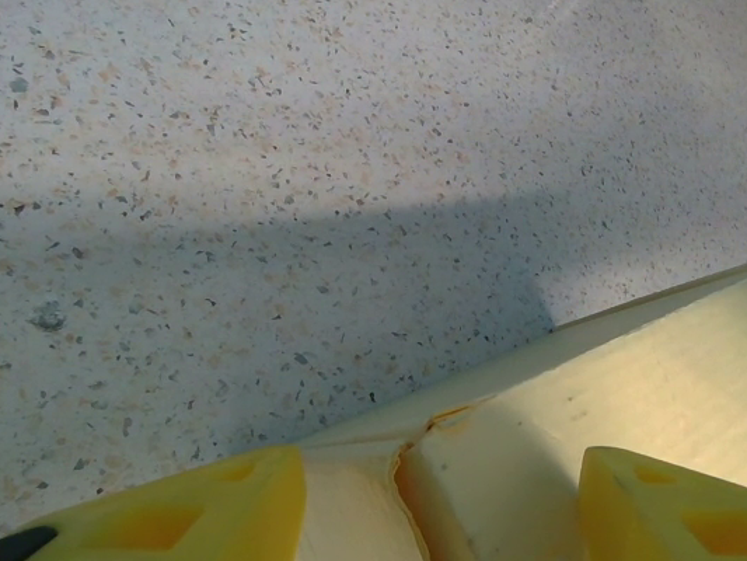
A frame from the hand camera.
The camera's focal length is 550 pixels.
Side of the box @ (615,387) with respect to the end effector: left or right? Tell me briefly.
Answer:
Right!
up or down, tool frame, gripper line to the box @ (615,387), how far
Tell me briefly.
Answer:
The box @ (615,387) is 0.3cm up.
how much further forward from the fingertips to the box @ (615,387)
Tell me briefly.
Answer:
Approximately 2.0cm.
